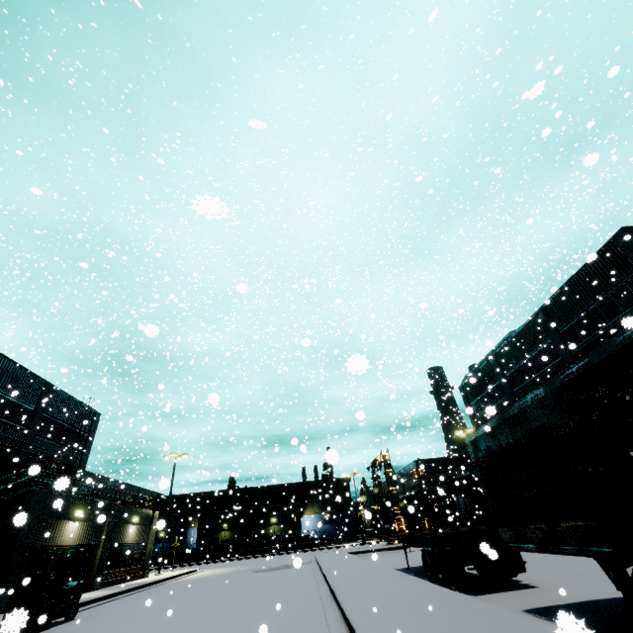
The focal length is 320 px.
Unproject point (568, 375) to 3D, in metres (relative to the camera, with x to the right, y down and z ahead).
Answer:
(4.53, 1.06, 5.70)

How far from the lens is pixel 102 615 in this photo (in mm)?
12398

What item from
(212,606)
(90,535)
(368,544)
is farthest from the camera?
(368,544)

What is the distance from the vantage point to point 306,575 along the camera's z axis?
17875 millimetres

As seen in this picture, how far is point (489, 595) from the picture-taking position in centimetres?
939

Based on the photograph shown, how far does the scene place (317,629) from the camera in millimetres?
7184

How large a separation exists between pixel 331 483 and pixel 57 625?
2289 inches

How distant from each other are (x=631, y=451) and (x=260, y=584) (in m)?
18.2

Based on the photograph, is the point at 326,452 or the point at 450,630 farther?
the point at 450,630

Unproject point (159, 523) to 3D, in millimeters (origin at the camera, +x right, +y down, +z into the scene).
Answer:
(-2211, 2923, 4465)

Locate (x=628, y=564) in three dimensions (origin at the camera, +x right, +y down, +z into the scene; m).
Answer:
(4.96, 3.94, 5.04)

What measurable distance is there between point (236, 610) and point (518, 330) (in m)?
28.9

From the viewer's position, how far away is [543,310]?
2547 cm

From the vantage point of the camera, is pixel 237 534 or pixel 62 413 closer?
pixel 62 413

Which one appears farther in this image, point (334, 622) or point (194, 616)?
point (194, 616)

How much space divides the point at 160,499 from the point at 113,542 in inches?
1741

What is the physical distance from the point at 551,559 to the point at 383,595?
8.96m

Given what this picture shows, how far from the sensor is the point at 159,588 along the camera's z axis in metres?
19.6

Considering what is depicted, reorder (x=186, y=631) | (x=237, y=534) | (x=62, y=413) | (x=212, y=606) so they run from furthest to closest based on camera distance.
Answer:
1. (x=237, y=534)
2. (x=62, y=413)
3. (x=212, y=606)
4. (x=186, y=631)

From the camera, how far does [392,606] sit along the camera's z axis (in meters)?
7.11

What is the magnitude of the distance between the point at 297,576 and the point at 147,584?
10.9 meters

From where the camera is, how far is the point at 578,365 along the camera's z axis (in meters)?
5.48

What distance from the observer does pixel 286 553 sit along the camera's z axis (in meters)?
45.2
